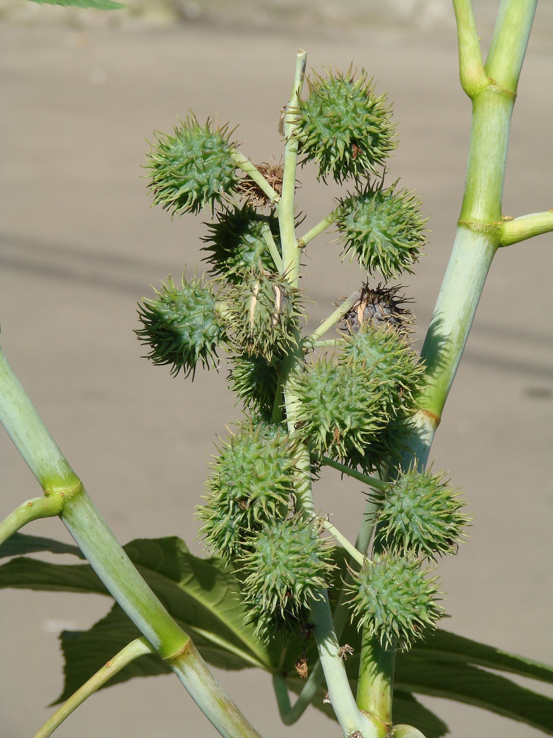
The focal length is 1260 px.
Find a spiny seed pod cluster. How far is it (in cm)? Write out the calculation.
Pixel: (359, 398)
Endpoints: (327, 453), (396, 333)
Apparent size = sqrt((396 - 327)**2 + (453 - 333)**2) = 138 px
Actual size ~ 3.7 cm
Distance = focal length * actual size / apparent size = 1260 * 3.7 / 138 = 33.8 cm
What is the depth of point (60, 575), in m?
0.421
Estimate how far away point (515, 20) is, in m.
0.370
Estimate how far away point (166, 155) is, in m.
0.346
